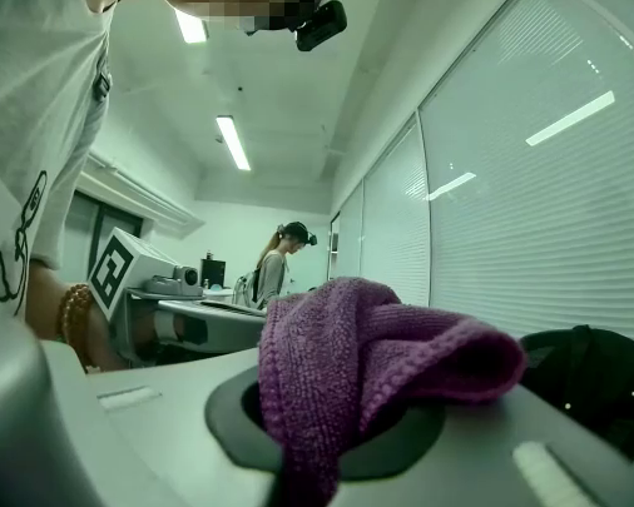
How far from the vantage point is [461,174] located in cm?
70.9

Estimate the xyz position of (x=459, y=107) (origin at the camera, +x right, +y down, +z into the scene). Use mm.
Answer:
(725, -761, 666)

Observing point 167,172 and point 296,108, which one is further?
point 167,172

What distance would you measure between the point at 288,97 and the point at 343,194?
169.9 centimetres

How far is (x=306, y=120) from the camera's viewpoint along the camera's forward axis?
2.556 m

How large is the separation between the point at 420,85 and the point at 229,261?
161.57 inches

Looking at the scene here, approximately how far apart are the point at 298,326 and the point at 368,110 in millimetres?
2745

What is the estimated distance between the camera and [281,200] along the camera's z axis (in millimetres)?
4174

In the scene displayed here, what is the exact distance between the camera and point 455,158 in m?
0.743

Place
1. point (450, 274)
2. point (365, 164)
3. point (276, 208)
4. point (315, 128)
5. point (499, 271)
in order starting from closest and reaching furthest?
point (499, 271) → point (450, 274) → point (365, 164) → point (315, 128) → point (276, 208)

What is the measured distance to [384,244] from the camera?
60.38 inches

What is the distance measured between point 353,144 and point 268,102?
4.614 ft

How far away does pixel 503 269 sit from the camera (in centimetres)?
50.3

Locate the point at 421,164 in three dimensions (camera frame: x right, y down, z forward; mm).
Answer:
(663, -569, 1031)

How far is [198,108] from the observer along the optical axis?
220.5cm

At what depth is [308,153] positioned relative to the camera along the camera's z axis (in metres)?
3.407

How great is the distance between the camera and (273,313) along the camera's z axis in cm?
8.5

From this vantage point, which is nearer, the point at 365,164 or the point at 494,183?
the point at 494,183

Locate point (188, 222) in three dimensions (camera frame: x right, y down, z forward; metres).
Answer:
(-2.812, -0.654, 3.735)

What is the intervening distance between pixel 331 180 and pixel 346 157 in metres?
1.276

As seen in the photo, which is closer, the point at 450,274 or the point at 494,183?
the point at 494,183

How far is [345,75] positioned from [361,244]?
6.745 ft

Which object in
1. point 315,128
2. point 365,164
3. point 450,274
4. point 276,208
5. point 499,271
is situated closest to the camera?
point 499,271
